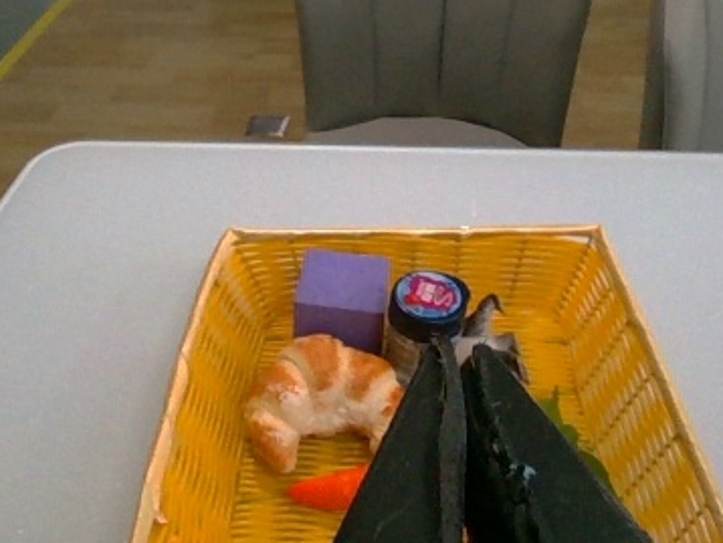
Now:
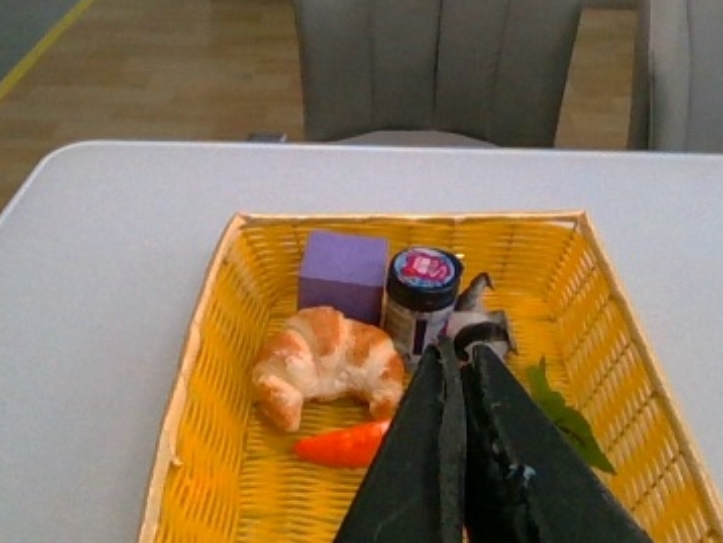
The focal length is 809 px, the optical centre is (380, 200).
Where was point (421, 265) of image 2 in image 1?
[425, 292]
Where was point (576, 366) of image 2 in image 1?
[591, 396]
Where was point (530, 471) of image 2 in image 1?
on the gripper
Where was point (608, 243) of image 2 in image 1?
[625, 260]
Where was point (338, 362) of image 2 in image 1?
[336, 396]
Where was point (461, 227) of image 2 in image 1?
[468, 242]
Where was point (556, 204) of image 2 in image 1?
[569, 215]
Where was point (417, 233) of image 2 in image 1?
[421, 248]
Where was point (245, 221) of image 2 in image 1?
[238, 236]
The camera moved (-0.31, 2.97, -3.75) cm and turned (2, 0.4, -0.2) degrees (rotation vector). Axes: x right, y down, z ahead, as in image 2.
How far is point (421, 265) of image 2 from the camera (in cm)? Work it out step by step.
Same point in image 1: (425, 292)
Lens distortion: small
With the camera's turn undone = (425, 292) rotated by (-2, -0.4, 0.2) degrees = (419, 321)
Shift in y = 321 - 265 = 56 px
Pixels from centre = 321 - 200 = 121 px
Depth = (focal length * move down - pixels from centre * move ahead) / shift = (809 * 2.97 - 121 * (-3.75)) / 56 = (2402.73 - (-453.75)) / 56 = 2856.48 / 56 = 51.0 cm
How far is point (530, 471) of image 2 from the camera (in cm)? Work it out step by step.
Same point in image 1: it moves with the camera, so can't triangulate
Depth by eye ≈ 7.4 cm
